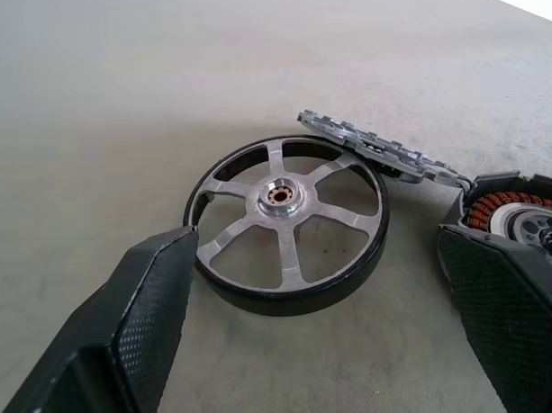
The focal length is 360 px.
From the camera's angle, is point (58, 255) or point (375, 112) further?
point (375, 112)

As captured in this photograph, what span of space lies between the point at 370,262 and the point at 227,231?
0.054m

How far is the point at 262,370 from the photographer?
0.390 ft

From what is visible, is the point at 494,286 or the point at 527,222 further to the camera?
the point at 527,222

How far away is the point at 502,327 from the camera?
2.75 inches

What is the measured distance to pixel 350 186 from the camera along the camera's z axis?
184mm

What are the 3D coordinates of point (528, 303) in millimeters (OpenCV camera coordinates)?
(46, 18, 62)

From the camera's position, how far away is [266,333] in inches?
5.07

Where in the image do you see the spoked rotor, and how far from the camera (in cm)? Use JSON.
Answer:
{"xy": [288, 224], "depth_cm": 13.3}

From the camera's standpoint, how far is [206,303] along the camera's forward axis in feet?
0.439

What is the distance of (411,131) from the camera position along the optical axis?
242mm

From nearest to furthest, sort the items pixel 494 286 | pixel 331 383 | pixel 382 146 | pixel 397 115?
1. pixel 494 286
2. pixel 331 383
3. pixel 382 146
4. pixel 397 115

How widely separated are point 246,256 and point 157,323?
0.082 metres

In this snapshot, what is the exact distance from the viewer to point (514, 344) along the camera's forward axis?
0.066 meters

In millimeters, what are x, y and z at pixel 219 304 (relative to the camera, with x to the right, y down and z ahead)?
(-22, 38, 134)

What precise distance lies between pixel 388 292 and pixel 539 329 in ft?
0.291

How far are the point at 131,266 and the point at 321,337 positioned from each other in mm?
85

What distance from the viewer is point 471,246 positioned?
8.3 centimetres
